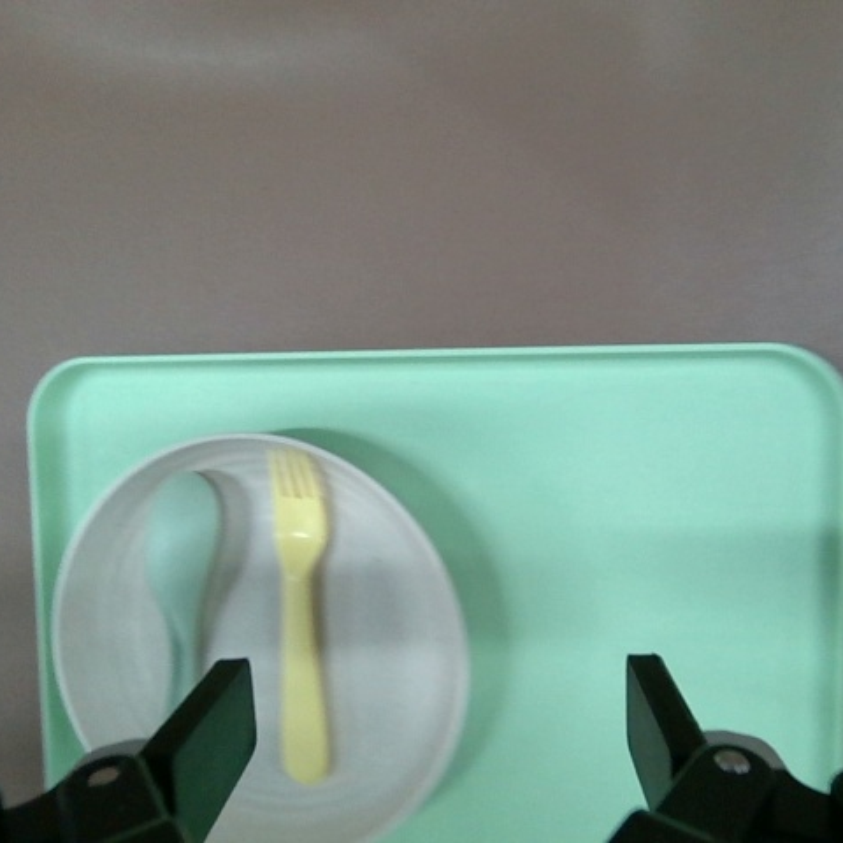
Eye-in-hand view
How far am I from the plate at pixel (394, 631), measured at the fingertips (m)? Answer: 0.157m
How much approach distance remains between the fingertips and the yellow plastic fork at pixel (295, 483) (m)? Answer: 0.149m
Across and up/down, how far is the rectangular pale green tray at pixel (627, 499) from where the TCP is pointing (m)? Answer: 0.074m to the right / 0.011m up
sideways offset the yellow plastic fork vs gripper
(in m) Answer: 0.074m to the left
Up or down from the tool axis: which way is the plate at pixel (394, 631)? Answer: down
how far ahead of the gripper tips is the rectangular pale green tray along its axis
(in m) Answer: 0.134m
